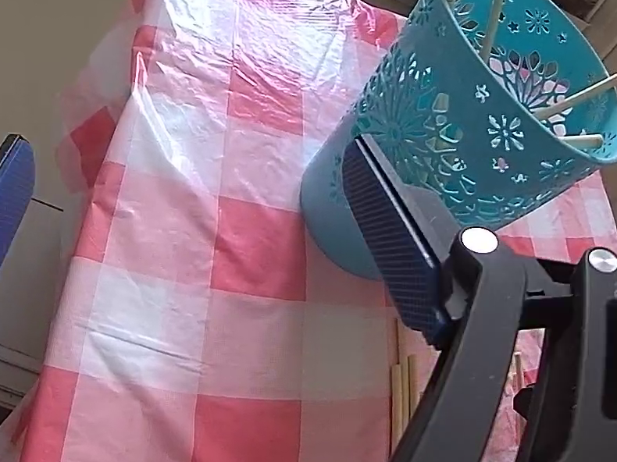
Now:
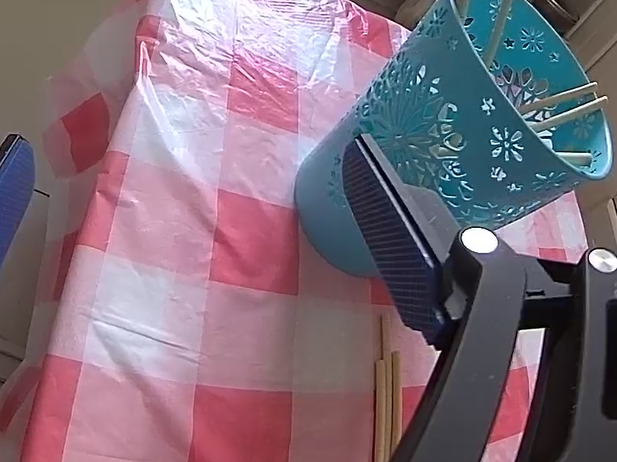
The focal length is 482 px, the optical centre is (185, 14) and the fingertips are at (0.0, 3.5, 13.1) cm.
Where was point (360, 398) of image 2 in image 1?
[375, 404]
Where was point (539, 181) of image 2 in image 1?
[545, 170]
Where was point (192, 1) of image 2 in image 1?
[189, 8]
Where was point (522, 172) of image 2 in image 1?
[526, 162]
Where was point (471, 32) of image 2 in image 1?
[470, 18]
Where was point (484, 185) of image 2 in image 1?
[487, 178]
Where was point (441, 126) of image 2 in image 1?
[436, 118]
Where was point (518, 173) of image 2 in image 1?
[521, 163]
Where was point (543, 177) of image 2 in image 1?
[549, 165]
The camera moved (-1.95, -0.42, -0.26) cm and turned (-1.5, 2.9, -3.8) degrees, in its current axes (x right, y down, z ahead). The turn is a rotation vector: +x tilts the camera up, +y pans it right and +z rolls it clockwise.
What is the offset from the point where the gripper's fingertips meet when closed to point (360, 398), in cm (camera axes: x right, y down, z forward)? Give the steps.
In image 1: (375, 404)
Lens distortion: too large to triangulate
Estimated depth ~ 18.8 cm
Right of the camera ~ 9.6 cm
Down from the camera ~ 21.1 cm
From the fingertips = (right, down, depth) - fingertips = (9.6, 21.1, 18.8) - (0.0, 3.5, 13.1) = (9.6, 17.6, 5.7) cm
If I closed now, would that point be between the fingertips? no
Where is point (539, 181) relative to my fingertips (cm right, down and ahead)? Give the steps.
In image 1: (545, 170)
Lens distortion: too large to triangulate
Estimated depth ~ 14.8 cm
Right of the camera ~ 14.4 cm
Down from the camera ~ 6.8 cm
From the fingertips = (right, down, depth) - fingertips = (14.4, 6.8, 14.8) - (0.0, 3.5, 13.1) = (14.4, 3.3, 1.7) cm
If I closed now, would that point be between the fingertips? no
